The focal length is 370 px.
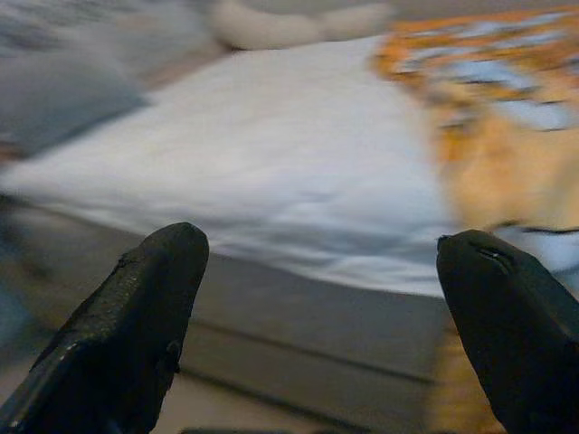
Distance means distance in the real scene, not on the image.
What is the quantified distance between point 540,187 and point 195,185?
50.9 centimetres

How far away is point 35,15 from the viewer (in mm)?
1008

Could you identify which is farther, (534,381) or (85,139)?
(85,139)

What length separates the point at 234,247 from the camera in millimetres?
612

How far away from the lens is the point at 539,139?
46.0 centimetres

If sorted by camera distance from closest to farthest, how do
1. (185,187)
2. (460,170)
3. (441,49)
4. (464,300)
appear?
(464,300) → (460,170) → (185,187) → (441,49)

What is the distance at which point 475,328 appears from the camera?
3.27 inches

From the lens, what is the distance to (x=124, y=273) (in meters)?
0.07

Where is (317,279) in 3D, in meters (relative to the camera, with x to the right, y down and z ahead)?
(0.037, 0.094, 0.565)

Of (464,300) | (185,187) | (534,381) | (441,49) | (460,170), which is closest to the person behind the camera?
(534,381)

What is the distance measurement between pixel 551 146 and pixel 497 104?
12.9cm

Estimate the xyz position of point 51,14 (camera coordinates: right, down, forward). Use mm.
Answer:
(-683, -577, 1044)

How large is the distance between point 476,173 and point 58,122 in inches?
36.93

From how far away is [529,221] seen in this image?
39.6 centimetres

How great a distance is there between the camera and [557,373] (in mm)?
59

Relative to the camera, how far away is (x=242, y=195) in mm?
610

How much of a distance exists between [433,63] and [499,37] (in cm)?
47.4

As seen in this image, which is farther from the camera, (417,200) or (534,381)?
(417,200)

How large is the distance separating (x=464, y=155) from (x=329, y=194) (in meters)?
0.19

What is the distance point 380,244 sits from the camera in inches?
20.12

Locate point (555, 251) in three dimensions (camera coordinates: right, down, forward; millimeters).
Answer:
(270, 34, 378)

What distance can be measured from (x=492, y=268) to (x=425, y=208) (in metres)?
0.43
